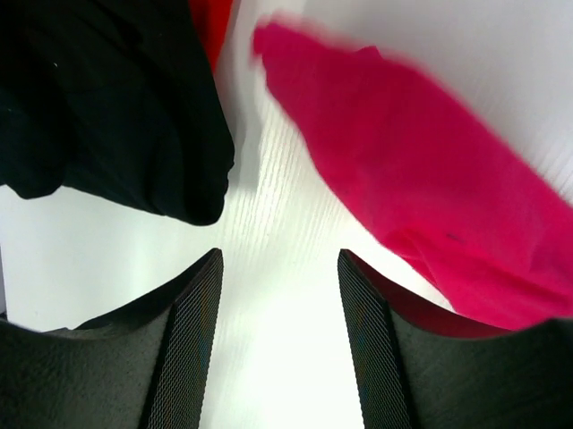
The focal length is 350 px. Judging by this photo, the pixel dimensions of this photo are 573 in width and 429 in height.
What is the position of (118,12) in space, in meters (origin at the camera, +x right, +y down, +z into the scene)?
(-0.088, -0.107, 0.182)

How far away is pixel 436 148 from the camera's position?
20.7 cm

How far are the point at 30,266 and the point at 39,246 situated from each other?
4.1 centimetres

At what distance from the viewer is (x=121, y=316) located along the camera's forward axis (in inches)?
3.19

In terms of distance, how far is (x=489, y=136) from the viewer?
0.204 m

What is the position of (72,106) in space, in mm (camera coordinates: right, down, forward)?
(-129, -66, 209)

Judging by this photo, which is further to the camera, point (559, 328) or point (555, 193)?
point (555, 193)

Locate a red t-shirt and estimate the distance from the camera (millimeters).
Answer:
(213, 28), 226 millimeters

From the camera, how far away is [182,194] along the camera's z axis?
23.9cm

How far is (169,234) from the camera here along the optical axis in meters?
0.328

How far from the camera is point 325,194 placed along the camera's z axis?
0.265m

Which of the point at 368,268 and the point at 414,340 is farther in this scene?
the point at 368,268

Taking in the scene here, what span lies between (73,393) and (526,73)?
249mm

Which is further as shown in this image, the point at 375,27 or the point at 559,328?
the point at 375,27

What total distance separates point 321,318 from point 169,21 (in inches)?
9.71

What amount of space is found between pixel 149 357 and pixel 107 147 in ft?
0.617

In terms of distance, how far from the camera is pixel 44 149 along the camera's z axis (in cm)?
21.5

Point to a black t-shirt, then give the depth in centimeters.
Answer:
(107, 107), 20.6 centimeters

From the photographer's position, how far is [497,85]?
0.205 meters
